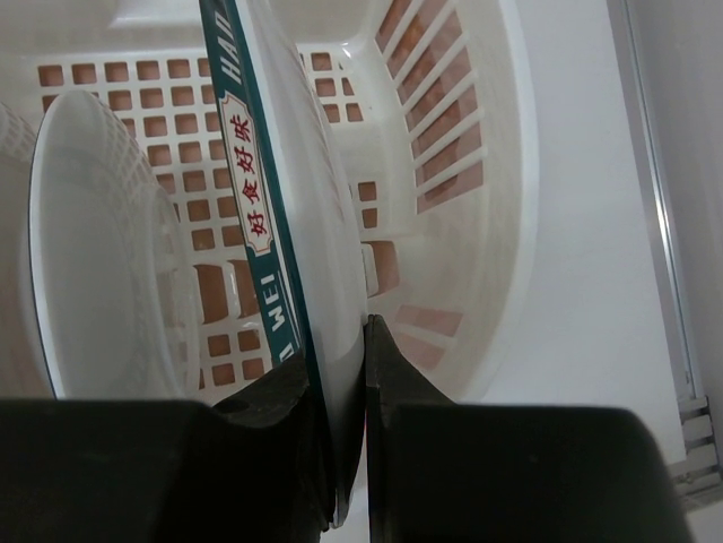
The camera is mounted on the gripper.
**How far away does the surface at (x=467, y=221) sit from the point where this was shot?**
26 centimetres.

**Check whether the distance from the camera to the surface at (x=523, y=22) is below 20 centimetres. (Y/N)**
N.

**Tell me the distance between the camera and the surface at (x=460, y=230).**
27 centimetres.

